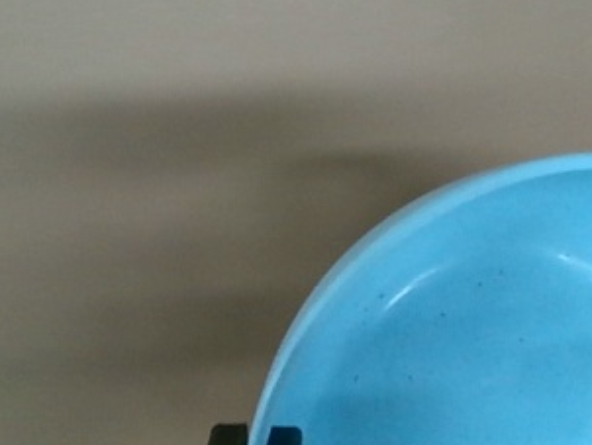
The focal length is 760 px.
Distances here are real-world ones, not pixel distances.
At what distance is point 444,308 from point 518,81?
0.14m

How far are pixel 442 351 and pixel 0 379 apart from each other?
0.20m

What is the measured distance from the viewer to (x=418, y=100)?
28.4cm

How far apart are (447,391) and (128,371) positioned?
6.39 inches

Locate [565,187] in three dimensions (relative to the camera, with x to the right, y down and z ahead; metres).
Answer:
(0.060, -0.008, 0.168)

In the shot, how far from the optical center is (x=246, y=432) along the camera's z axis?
160 millimetres

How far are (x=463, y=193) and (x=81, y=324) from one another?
0.19 meters

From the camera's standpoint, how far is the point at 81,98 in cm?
27.2

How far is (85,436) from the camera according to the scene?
1.029 feet

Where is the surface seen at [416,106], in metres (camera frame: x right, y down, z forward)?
(0.045, -0.044, 0.284)

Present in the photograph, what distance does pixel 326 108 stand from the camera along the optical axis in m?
0.28

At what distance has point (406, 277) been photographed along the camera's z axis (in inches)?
6.79

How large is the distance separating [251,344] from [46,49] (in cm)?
13.6

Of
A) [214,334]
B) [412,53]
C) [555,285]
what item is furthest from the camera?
[214,334]

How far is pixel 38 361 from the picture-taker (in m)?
0.30

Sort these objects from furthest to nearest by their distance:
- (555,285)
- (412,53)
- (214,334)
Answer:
(214,334) → (412,53) → (555,285)

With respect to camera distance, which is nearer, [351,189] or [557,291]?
[557,291]

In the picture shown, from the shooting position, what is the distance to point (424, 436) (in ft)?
0.60

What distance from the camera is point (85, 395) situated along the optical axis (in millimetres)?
308

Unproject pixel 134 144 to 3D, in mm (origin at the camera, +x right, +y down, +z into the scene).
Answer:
(-59, -29, 279)

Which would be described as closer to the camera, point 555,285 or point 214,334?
point 555,285

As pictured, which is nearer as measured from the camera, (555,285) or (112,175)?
(555,285)
